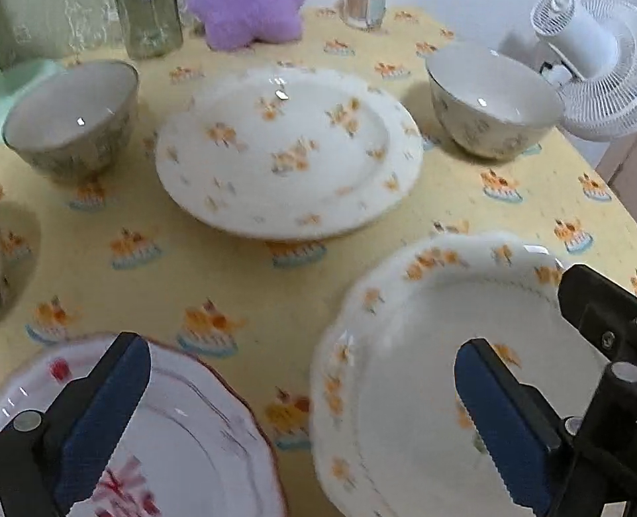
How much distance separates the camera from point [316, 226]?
9.8 in.
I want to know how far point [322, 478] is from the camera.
6.4 in.
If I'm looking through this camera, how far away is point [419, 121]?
14.4 in.
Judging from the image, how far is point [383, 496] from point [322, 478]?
1.2 in.
